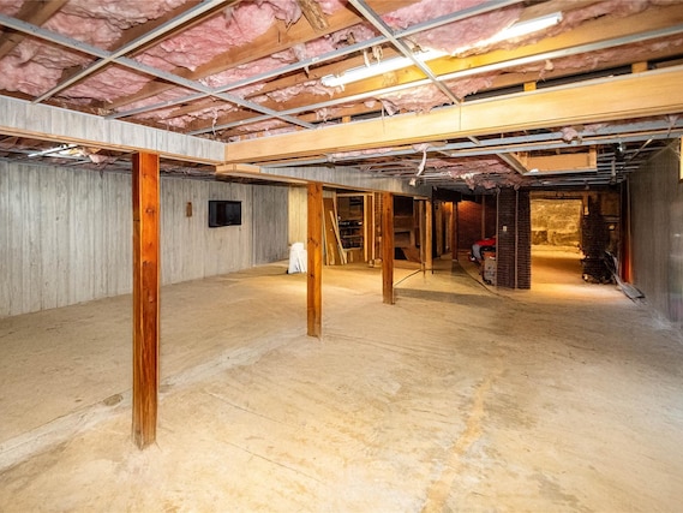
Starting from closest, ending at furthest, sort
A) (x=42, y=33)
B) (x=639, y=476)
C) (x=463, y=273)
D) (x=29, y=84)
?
(x=42, y=33), (x=29, y=84), (x=639, y=476), (x=463, y=273)

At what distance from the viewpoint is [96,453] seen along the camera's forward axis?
7.46 ft

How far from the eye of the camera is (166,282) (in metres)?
7.23

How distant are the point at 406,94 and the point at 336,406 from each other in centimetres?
220

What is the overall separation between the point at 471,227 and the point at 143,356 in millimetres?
12818

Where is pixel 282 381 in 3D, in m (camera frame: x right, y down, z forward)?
(-0.52, 1.09, 3.32)

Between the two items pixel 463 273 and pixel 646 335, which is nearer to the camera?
pixel 646 335

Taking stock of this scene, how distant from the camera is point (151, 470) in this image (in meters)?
2.13

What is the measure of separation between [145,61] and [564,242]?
17787 millimetres

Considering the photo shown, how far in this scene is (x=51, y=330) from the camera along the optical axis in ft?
14.5

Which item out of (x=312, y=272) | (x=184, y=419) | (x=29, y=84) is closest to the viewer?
(x=29, y=84)

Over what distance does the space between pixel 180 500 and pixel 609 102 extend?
283 cm

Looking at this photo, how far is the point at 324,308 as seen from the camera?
5768 mm

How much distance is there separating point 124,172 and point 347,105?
5.39 meters

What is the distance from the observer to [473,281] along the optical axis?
27.4ft

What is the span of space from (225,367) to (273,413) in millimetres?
1044

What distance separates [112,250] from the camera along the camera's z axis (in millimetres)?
6278

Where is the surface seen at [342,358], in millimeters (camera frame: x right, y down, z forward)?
(8, 1033, 3863)

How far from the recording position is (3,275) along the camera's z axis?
4.93 m

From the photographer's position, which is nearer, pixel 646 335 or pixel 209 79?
pixel 209 79

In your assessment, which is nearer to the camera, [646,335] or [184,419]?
[184,419]

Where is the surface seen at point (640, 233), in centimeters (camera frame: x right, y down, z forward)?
(510, -39, 675)

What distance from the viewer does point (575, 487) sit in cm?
206
